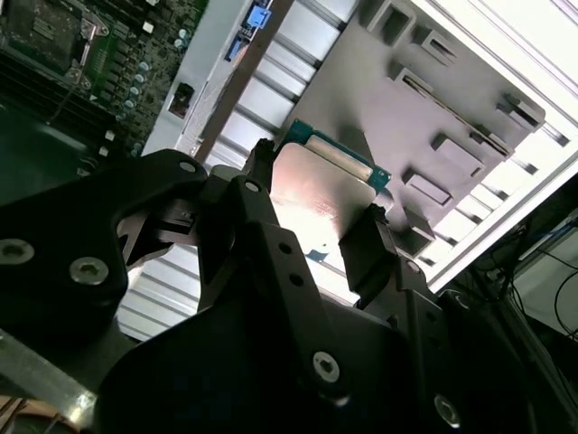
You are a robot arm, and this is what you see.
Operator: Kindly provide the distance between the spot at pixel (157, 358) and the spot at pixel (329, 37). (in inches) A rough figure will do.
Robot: About 13 inches.
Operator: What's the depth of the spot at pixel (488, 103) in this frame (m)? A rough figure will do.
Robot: The depth is 0.35 metres.
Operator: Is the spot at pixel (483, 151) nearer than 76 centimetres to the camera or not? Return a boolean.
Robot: True
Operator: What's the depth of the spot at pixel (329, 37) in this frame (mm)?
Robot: 335 millimetres from the camera.
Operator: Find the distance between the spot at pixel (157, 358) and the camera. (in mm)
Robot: Estimated at 59 millimetres.
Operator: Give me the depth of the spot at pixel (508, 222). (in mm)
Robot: It's 432 millimetres away.
